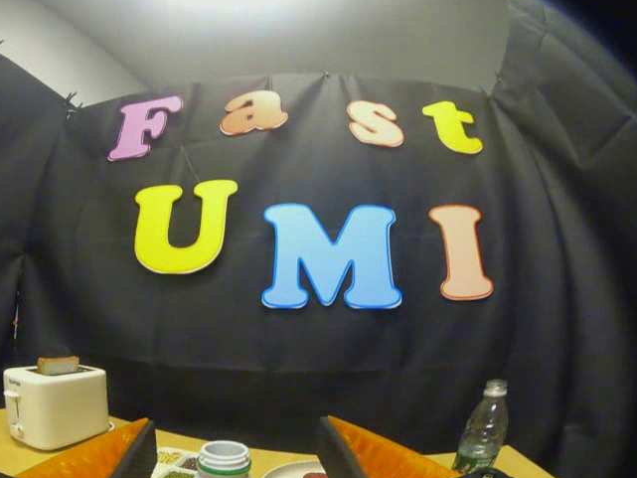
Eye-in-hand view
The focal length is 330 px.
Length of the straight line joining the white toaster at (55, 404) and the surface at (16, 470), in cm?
That's roughly 20.6 cm.
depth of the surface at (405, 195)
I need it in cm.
Maybe 93.6 cm.
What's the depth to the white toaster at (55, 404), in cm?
39.9 cm.
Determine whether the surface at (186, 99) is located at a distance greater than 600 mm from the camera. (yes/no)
Yes
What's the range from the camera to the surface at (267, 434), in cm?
Around 69.0 cm.
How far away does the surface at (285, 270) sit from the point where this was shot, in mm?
I'd say 852 mm.
